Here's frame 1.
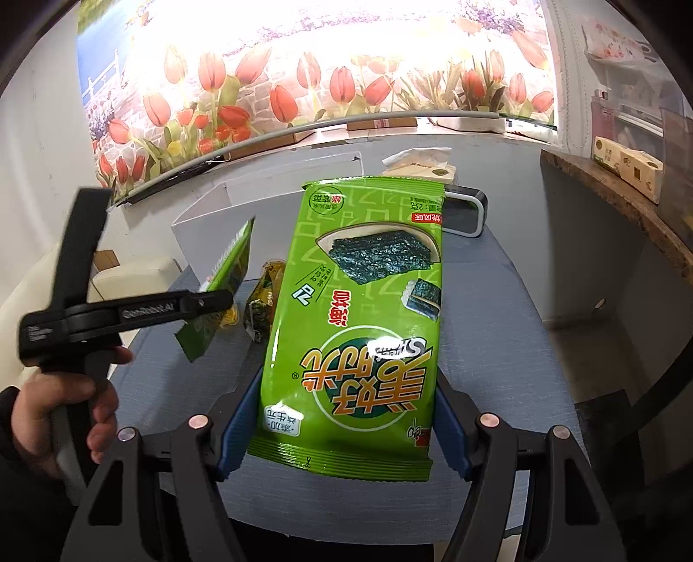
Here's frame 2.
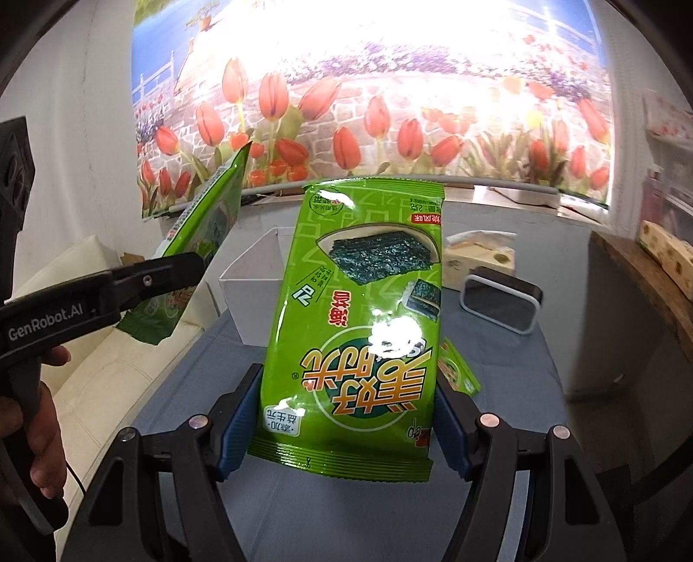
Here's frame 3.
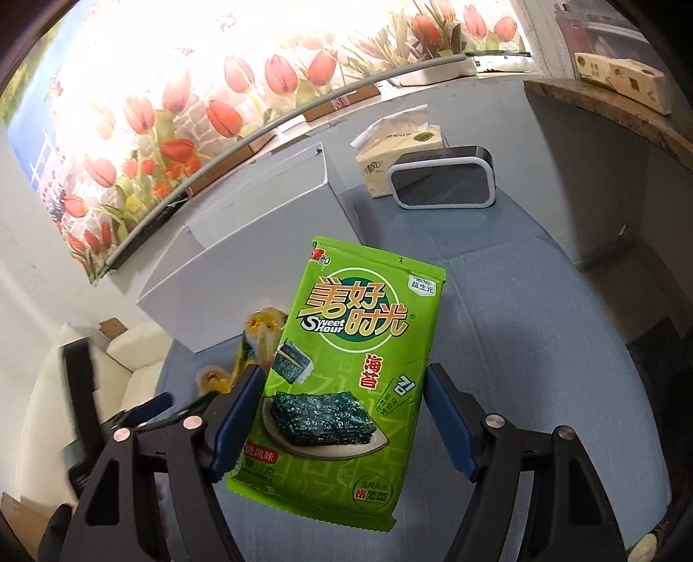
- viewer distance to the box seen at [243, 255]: 24 cm
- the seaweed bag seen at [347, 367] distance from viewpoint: 11 cm
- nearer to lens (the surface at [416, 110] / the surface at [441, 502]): The surface at [441, 502]
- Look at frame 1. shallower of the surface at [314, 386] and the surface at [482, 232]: The surface at [314, 386]
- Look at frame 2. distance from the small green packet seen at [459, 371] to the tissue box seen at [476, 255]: 24 cm
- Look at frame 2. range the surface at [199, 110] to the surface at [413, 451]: 81 cm
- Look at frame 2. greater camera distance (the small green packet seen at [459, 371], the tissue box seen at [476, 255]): The tissue box
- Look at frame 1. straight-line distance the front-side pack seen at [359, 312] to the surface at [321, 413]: 4 cm
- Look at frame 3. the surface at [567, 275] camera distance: 18 cm
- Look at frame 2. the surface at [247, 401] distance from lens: 9 cm
